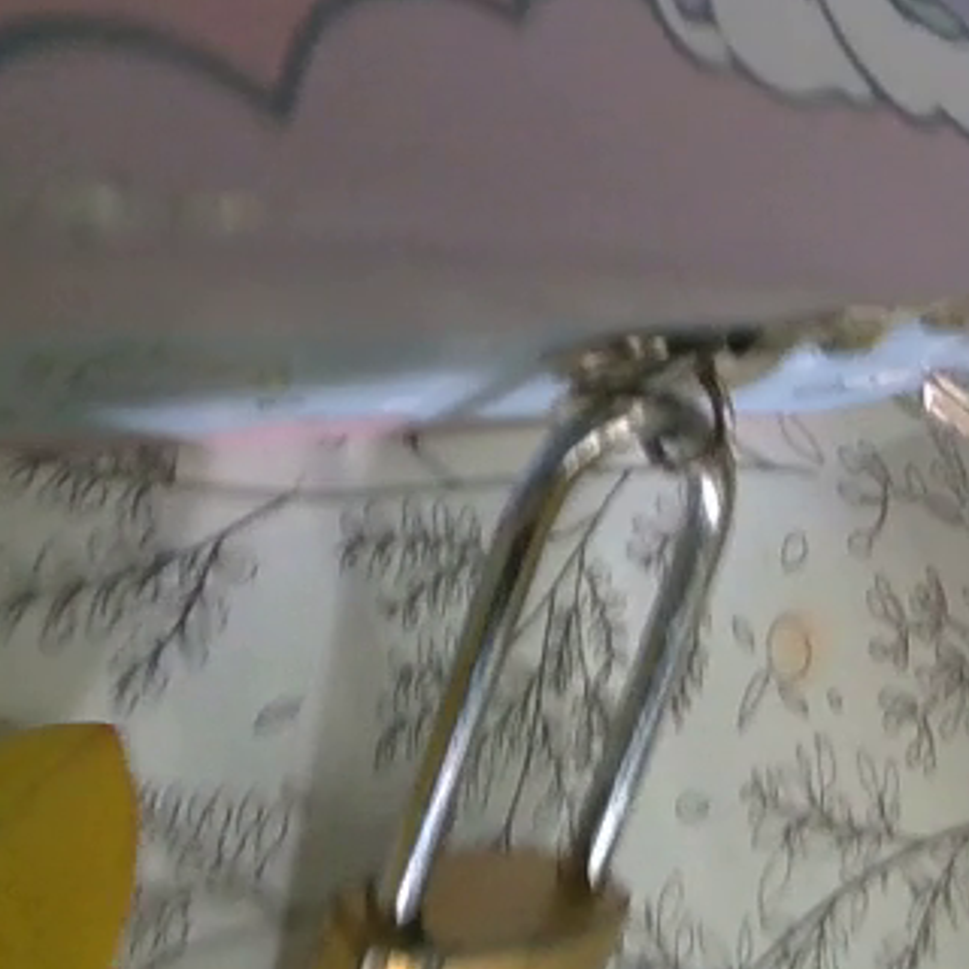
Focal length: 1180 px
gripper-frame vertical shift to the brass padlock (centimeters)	down: 2.1
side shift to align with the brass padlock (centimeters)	left: 0.9
